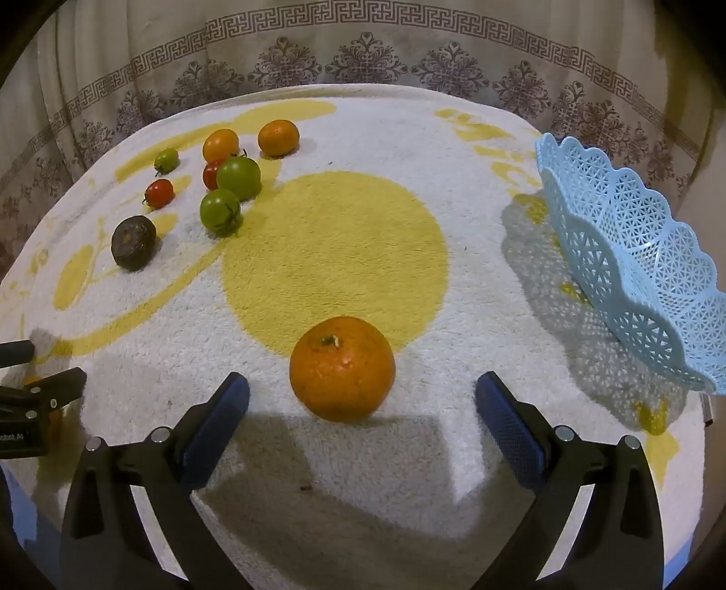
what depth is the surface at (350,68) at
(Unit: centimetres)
37.6 centimetres
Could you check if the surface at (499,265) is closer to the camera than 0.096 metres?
No
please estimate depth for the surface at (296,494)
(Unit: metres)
0.090 metres
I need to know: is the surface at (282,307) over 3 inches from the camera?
Yes
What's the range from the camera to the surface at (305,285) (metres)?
0.149 metres
